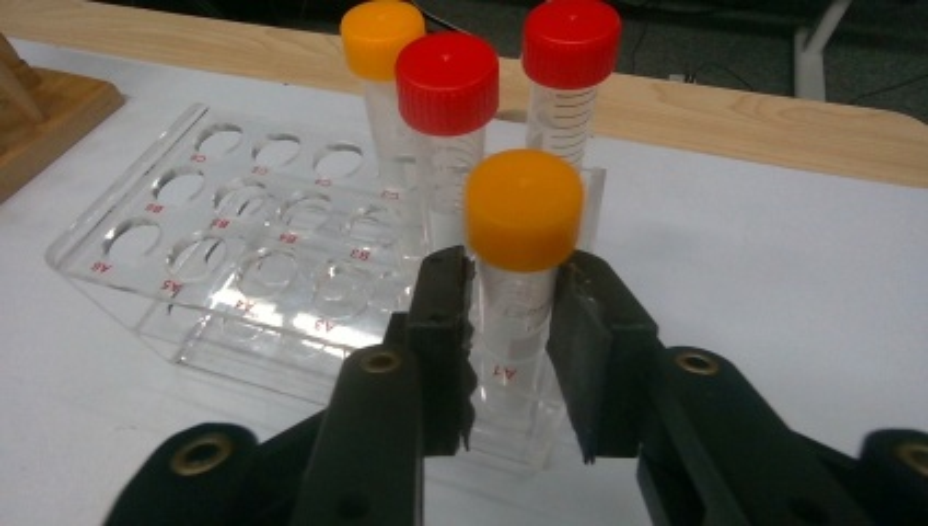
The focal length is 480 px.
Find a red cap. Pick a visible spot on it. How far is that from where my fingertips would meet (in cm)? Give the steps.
Where the fingertips would meet: pixel (500, 290), depth ≈ 11.2 cm
Red cap: pixel (449, 62), depth ≈ 9.2 cm
Forward = object depth - fingertip depth = 9.2 - 11.2 = -2.0 cm
Right of the fingertips ≈ -1.1 cm
Down from the fingertips ≈ -4.5 cm
Total distance = √(forward² + right² + down²) = √((-2.0)² + (-1.1)² + (-4.5)²) = 5.0 cm
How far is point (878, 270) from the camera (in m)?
0.209
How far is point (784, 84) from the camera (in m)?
1.289
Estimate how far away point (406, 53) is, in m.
0.095
